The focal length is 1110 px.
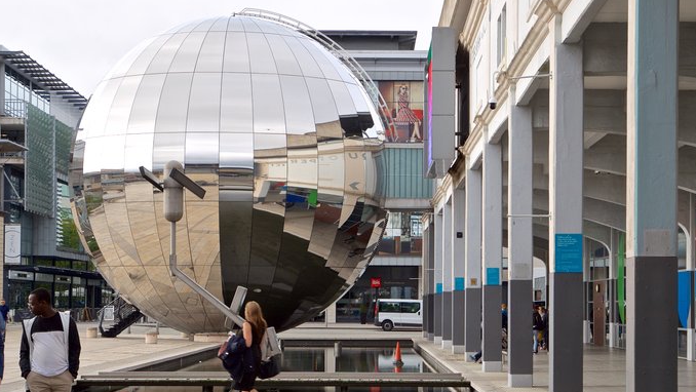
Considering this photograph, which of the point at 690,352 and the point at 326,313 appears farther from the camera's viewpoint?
the point at 326,313

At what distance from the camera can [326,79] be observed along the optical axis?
24928 millimetres

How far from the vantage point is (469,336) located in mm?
28728

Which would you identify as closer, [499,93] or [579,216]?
[579,216]

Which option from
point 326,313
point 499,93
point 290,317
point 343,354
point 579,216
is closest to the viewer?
point 579,216

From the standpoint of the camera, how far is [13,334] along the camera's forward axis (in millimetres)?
51269

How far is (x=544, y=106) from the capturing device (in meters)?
19.7

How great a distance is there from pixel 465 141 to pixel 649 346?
19.6m

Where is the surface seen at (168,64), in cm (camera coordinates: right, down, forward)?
(-393, -289, 2455)

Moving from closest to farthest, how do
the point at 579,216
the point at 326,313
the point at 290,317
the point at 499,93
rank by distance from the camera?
the point at 579,216 < the point at 499,93 < the point at 290,317 < the point at 326,313

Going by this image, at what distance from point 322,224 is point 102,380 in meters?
6.74

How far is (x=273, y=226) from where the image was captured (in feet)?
77.6

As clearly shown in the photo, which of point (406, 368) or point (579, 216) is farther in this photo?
point (406, 368)

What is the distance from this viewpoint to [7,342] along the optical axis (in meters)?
41.2

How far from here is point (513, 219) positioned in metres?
18.9

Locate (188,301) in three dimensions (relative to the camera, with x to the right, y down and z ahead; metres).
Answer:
(-3.62, 2.38, 25.25)

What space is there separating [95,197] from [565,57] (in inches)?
491

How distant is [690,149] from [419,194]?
20.4 m

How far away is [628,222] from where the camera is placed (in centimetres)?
1115

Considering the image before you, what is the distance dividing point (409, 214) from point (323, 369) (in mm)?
51338

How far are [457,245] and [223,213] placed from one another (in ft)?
40.8

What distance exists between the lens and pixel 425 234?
54324mm

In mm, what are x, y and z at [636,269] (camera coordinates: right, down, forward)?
(2819, 716, 10810)
